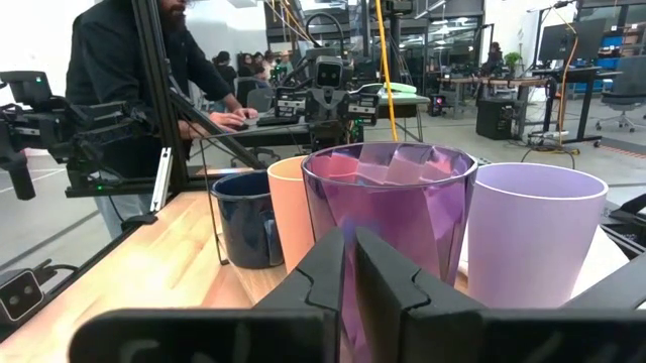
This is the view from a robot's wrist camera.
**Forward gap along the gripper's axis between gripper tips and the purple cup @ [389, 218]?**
23 mm.

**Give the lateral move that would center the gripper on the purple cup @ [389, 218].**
Right: 17 mm.

